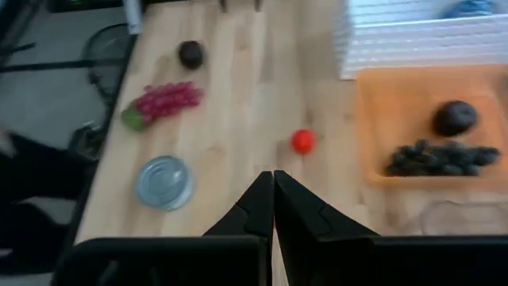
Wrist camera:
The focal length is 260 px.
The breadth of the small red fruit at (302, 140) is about 3.5 cm.
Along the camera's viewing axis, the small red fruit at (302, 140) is 40.3 cm out.
